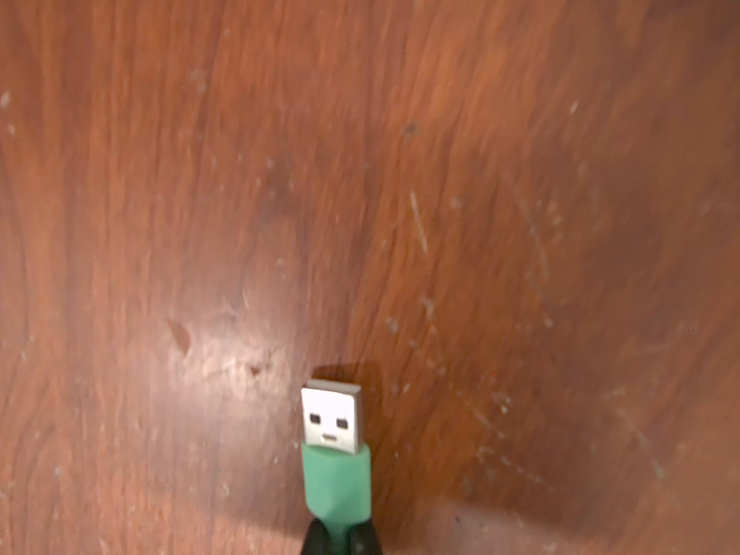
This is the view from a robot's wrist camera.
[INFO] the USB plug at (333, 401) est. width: 13mm
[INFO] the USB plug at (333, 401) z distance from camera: 84mm
